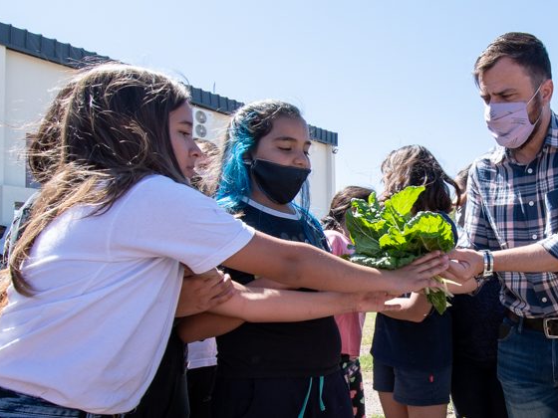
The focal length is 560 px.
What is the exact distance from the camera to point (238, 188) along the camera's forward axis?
2529 mm

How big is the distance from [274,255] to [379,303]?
2.24ft

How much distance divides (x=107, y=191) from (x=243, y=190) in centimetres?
91

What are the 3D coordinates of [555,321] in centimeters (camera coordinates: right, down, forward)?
(132, 54, 263)

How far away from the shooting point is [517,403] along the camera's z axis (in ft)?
8.91

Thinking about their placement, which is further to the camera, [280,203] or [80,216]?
[280,203]

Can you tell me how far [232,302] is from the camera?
81.4 inches

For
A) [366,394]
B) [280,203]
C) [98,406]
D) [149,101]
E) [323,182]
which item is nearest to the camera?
[98,406]

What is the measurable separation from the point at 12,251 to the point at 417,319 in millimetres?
2114

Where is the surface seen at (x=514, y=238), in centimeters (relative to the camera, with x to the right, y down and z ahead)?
(119, 15, 280)

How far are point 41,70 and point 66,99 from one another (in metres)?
16.7

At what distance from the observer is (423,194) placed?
339cm

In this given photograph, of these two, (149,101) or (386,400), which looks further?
(386,400)

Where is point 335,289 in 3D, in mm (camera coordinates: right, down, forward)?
(212, 302, 2112)

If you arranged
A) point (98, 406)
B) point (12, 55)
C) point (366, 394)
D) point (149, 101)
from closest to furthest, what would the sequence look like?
point (98, 406) → point (149, 101) → point (366, 394) → point (12, 55)

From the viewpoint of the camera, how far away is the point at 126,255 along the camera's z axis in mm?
1662

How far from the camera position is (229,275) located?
223cm

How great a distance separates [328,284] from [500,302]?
1.47 m

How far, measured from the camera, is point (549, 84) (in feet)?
9.30

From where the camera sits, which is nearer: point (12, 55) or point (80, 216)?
point (80, 216)

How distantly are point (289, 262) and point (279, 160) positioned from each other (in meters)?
0.71

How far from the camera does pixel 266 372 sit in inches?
83.9

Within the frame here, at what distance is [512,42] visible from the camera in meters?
2.76
